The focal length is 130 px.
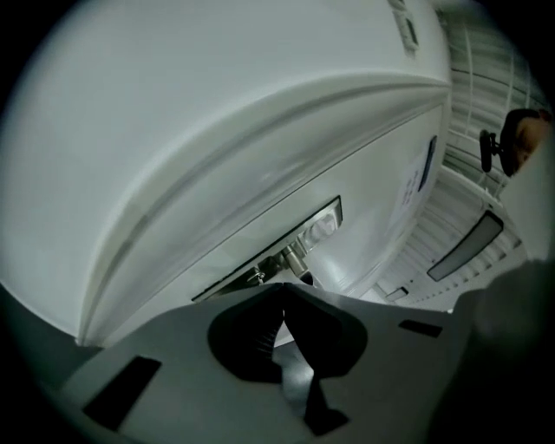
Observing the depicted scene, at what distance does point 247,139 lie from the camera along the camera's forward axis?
0.297 ft

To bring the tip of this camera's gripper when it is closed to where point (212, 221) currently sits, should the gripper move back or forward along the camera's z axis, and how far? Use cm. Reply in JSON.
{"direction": "forward", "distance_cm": 2.6}

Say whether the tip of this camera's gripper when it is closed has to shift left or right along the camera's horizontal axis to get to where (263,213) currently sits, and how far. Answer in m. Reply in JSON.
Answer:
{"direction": "left", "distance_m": 0.030}

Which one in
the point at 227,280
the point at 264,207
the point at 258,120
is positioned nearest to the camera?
the point at 258,120

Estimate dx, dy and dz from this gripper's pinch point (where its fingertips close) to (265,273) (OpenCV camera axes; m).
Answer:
(-0.034, 0.044, 0.115)

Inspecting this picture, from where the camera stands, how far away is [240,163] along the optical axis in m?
0.104

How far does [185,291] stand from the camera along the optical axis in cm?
17.9

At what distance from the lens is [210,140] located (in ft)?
0.252

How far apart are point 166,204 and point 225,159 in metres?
0.063

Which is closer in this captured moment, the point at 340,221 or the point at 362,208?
the point at 340,221

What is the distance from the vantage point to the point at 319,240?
0.810 ft

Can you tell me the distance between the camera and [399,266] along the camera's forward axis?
2.059 m

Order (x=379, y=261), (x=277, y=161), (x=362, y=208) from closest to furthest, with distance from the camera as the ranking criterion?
(x=277, y=161), (x=362, y=208), (x=379, y=261)

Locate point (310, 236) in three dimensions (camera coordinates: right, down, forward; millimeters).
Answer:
(54, 29, 226)

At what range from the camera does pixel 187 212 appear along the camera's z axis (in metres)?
0.108

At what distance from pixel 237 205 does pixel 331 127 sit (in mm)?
136

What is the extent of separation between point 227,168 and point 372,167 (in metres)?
0.265

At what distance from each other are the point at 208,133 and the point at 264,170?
0.060 meters

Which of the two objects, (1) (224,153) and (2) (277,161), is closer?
(1) (224,153)

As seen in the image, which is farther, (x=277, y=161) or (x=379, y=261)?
(x=379, y=261)

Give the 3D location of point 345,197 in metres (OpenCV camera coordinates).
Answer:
(0.122, -0.042, 0.229)

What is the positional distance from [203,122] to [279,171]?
8.4cm

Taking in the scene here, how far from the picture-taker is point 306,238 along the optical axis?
0.222m

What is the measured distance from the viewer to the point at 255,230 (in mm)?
180

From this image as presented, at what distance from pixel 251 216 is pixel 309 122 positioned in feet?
0.401

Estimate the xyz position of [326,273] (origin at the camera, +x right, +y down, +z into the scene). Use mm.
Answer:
(153, 179, 403)

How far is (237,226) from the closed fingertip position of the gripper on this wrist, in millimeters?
93
